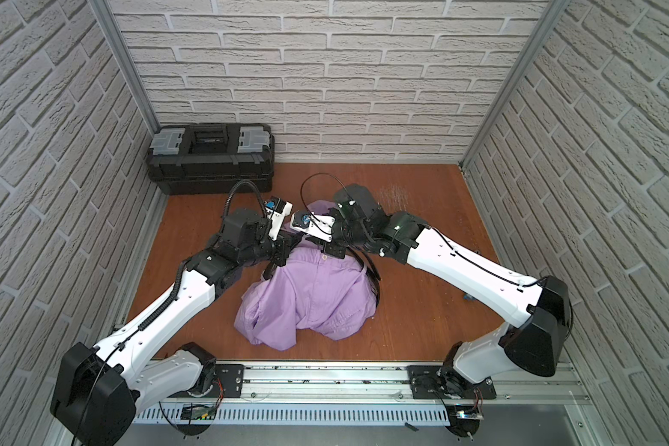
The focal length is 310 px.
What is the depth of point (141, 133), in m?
1.07
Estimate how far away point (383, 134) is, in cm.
117.9
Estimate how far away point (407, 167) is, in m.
1.23
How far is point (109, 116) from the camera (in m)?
0.88
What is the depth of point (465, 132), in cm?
116.6
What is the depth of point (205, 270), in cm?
55.2
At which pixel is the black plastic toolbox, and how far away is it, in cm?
(183, 159), 99.5 cm
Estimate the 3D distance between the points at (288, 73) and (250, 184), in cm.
51.0
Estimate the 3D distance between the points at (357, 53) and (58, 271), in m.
0.96
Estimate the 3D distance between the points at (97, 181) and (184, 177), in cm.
24.8
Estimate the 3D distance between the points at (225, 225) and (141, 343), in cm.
22.7
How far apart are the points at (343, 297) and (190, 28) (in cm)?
84.3
